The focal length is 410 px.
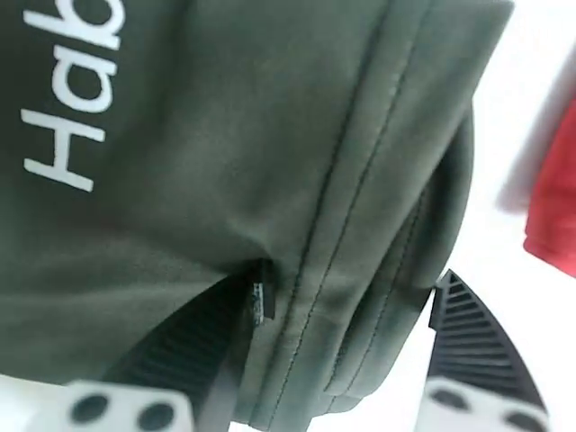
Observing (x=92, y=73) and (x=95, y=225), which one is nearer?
(x=92, y=73)

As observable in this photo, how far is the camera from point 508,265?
14.2 centimetres

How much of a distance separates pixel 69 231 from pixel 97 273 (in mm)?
15

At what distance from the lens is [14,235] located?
0.11 meters

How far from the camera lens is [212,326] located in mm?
100

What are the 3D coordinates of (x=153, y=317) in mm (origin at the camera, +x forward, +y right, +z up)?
(130, -41, -34)

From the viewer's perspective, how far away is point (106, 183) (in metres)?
0.10

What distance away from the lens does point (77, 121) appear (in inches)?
3.73

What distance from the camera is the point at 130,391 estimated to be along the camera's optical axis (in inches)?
2.98

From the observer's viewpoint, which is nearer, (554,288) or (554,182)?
(554,182)

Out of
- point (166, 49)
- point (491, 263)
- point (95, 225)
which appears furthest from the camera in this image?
point (491, 263)

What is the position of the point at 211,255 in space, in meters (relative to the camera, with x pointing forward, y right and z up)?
(0.117, -0.020, -0.013)

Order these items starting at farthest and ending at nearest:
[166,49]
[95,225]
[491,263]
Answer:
[491,263], [95,225], [166,49]

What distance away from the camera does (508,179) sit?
124 millimetres

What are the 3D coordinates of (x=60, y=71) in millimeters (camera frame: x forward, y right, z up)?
(89, -48, 30)

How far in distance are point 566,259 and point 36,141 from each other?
14.1 centimetres

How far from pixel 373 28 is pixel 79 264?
0.325 ft

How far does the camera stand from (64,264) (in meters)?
0.12

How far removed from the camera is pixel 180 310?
10.5 cm

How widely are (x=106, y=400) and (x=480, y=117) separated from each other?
0.369ft

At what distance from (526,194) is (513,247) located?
0.02m

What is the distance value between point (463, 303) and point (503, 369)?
0.080ft

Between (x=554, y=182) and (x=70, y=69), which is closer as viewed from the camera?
(x=70, y=69)
